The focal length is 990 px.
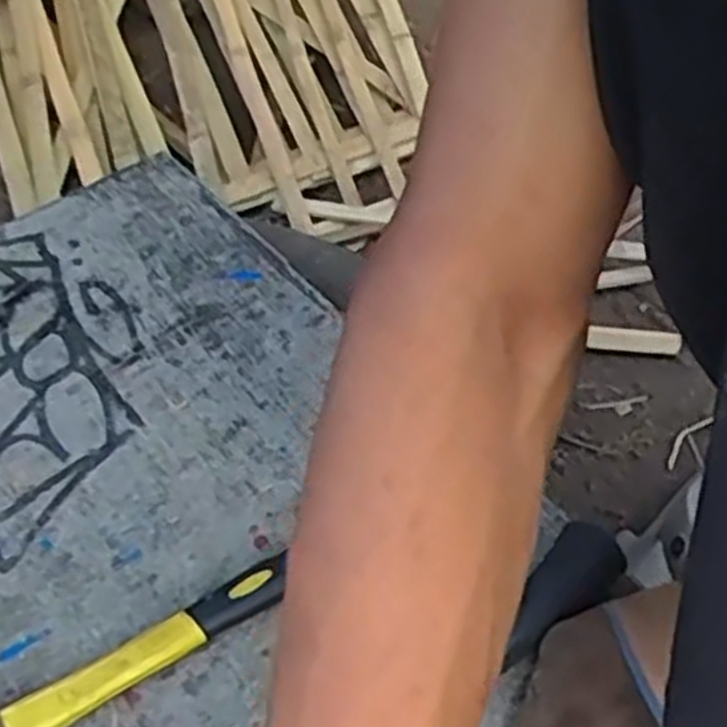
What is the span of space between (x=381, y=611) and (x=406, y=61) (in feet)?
3.413

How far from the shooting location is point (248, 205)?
45.59 inches

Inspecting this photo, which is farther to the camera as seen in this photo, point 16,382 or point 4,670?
point 16,382

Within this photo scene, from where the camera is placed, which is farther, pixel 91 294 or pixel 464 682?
pixel 91 294

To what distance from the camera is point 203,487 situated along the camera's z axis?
564mm

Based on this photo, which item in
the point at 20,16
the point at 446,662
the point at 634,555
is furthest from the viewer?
the point at 20,16

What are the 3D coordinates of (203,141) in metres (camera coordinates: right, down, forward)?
(-0.189, -0.262, 1.168)

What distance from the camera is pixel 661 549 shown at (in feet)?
2.549

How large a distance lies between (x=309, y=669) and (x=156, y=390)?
357 mm

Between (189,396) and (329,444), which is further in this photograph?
(189,396)

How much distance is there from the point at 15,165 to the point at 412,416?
3.302 ft

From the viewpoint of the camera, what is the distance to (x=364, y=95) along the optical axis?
1191 millimetres

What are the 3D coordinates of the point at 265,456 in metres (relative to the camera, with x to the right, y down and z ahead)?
(-0.056, 0.053, 0.574)

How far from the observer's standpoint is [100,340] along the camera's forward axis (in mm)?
646

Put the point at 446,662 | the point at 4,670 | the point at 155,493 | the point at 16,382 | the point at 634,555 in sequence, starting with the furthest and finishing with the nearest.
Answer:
1. the point at 634,555
2. the point at 16,382
3. the point at 155,493
4. the point at 4,670
5. the point at 446,662

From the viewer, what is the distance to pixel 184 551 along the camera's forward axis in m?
0.537

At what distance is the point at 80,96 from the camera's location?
1240 mm

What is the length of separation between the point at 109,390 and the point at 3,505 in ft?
0.298

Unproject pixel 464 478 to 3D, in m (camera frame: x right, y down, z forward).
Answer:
(0.028, 0.032, 0.281)

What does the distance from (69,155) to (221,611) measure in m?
0.869

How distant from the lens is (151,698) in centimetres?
48.7

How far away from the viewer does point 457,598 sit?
0.925 ft

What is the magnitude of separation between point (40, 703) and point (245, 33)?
0.942 m
